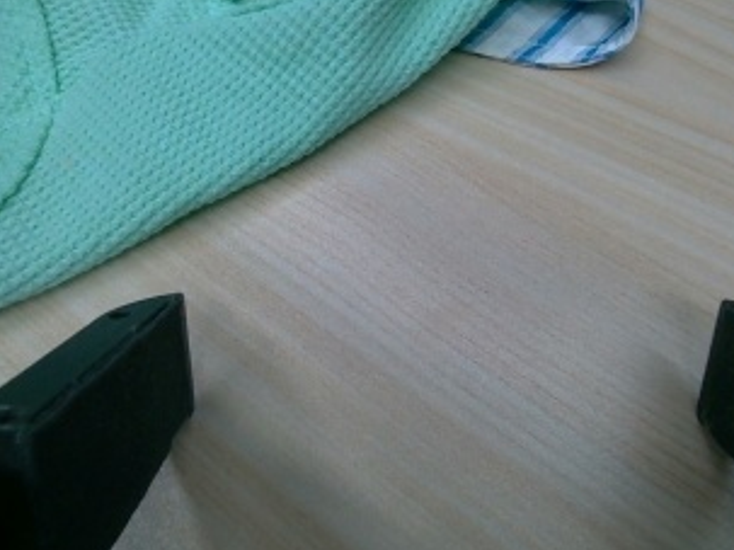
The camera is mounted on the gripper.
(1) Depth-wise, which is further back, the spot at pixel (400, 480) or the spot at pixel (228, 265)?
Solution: the spot at pixel (228, 265)
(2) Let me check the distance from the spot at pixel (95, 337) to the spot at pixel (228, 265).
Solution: 4.7 cm
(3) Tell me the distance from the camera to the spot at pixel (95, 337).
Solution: 6.6 cm
